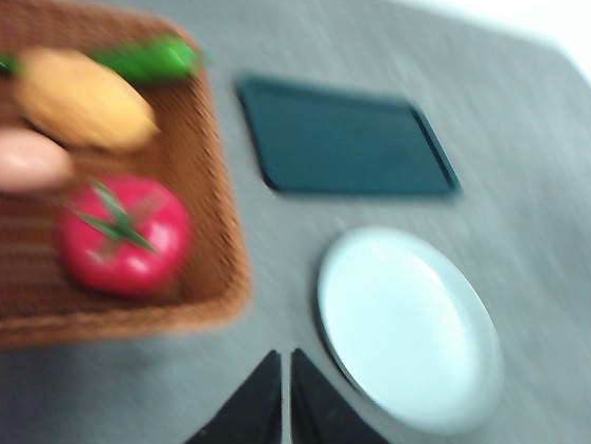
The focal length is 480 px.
How far is the basket at (217, 275) from the end of the gripper fingers? -> 21.5 cm
